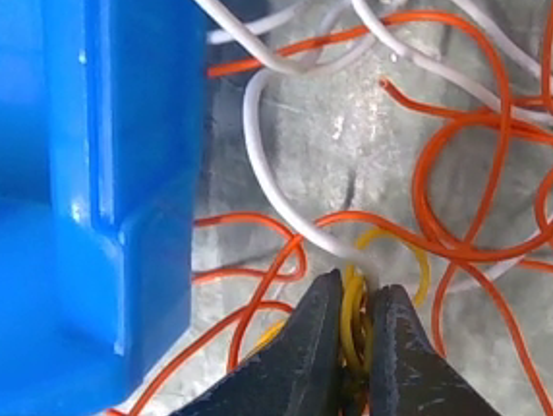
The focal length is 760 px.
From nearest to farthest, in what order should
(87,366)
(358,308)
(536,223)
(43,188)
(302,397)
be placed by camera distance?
1. (302,397)
2. (358,308)
3. (87,366)
4. (536,223)
5. (43,188)

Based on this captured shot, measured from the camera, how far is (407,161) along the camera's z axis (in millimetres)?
183

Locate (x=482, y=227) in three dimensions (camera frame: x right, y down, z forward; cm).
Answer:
(5.1, 0.5, 18.2)

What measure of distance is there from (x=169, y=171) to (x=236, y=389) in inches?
3.12

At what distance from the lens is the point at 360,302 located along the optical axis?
13.6 cm

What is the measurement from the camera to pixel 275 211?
0.657 ft

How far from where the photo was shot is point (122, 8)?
13.8 centimetres

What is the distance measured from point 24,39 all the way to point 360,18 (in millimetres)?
88

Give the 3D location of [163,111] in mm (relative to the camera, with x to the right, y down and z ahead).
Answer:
(-22, -19, 157)

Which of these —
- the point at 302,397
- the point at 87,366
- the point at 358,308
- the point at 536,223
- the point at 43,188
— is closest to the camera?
the point at 302,397

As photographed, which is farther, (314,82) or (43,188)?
(43,188)

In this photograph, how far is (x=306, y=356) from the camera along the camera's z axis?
0.336 feet

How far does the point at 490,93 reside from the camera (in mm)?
170

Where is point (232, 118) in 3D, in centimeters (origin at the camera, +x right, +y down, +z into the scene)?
(-1.0, -2.2, 19.4)

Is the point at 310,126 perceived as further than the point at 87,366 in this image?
Yes

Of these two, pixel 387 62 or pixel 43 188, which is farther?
pixel 43 188

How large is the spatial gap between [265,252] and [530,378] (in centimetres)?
7.8

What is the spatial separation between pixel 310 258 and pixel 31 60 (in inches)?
3.46

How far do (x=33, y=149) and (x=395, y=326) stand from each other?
13.5 cm

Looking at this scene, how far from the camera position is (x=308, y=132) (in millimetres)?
189

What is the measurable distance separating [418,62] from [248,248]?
2.72 inches

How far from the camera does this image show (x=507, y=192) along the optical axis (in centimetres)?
17.7

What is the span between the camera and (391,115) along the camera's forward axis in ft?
0.591
